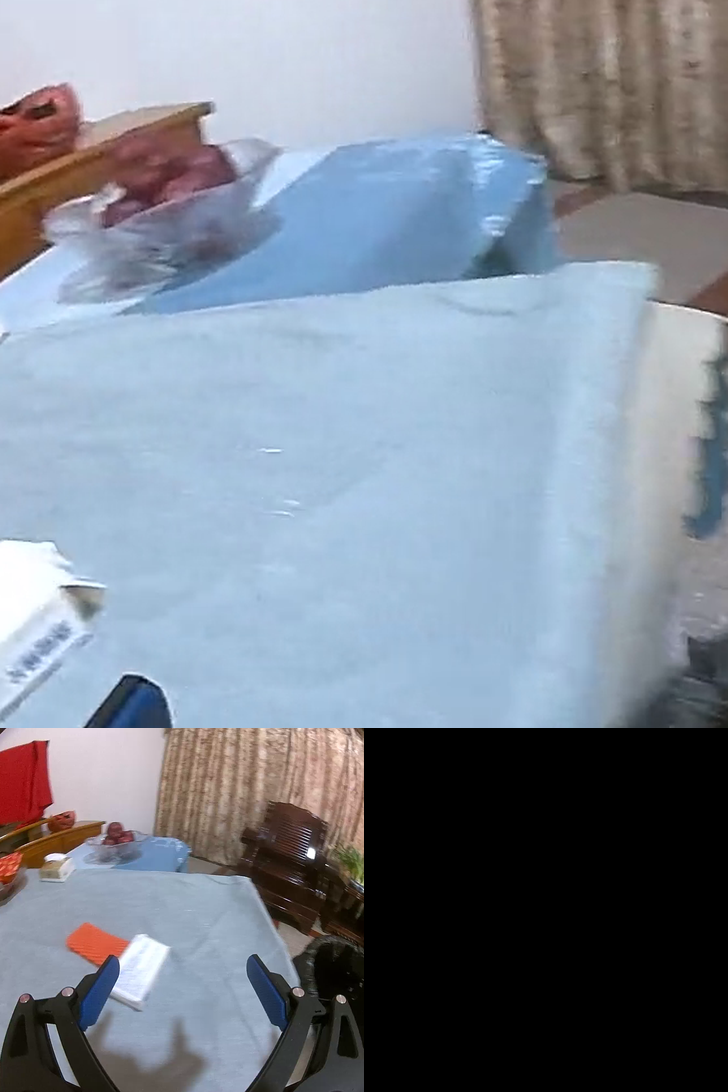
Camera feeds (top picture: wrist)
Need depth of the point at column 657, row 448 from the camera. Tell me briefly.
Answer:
Around 39.6 cm.
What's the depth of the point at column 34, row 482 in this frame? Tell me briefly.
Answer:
Depth: 49.6 cm.
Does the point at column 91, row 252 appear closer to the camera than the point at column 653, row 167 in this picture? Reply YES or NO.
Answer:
YES
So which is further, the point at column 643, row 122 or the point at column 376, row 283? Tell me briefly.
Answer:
It's the point at column 643, row 122.
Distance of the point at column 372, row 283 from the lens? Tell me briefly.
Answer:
Approximately 73.6 cm.
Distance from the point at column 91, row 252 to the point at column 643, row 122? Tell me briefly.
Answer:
Straight line: 188.3 cm.
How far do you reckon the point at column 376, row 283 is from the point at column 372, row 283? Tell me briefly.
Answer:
About 1.3 cm, straight-line.
